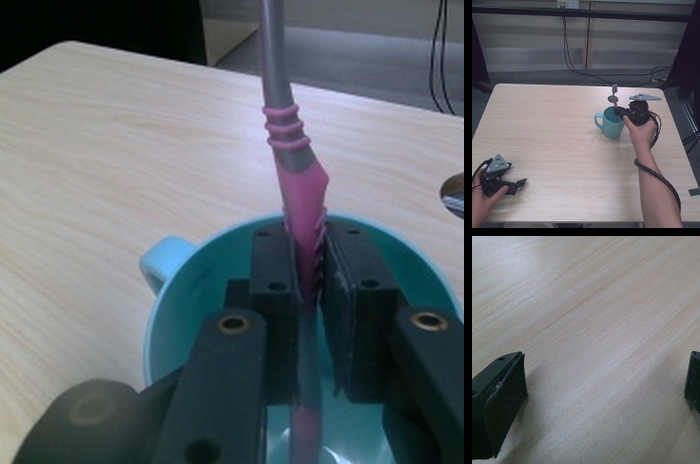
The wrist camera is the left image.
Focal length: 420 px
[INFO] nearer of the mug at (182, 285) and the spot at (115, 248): The mug at (182, 285).
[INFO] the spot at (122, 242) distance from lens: 295 mm.
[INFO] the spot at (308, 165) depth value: 96 mm.
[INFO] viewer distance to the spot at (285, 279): 82 mm.
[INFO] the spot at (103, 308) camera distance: 259 mm.
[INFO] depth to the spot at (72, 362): 237 mm.
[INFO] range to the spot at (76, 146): 393 mm.
